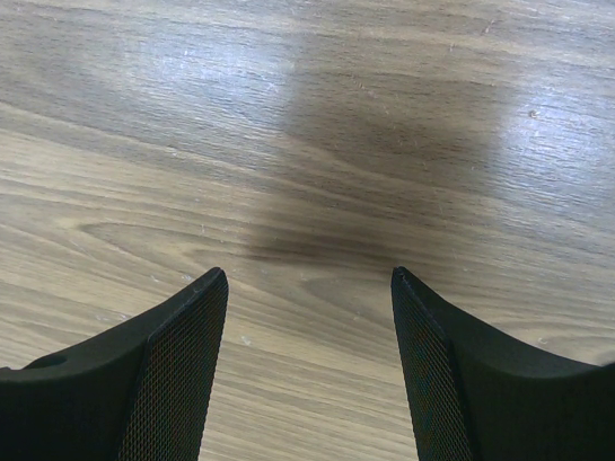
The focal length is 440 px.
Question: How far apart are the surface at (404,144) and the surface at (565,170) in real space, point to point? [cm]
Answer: 4.4

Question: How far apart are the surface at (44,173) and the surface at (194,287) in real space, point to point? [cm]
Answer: 8.2

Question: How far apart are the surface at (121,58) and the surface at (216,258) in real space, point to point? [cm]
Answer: 7.4

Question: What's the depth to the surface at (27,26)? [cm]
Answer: 13.1

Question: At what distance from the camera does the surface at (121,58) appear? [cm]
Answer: 13.0

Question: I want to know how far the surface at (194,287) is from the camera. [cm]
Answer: 12.7

